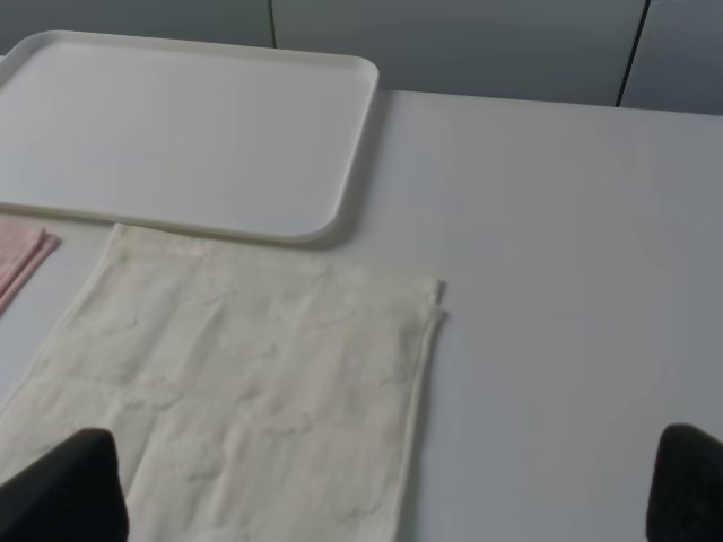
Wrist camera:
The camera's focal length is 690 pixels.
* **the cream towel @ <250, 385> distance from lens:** 43.7 cm
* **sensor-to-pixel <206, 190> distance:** 57.5 cm
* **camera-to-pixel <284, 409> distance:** 42.4 cm
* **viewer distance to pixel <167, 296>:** 48.7 cm
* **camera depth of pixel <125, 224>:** 53.9 cm
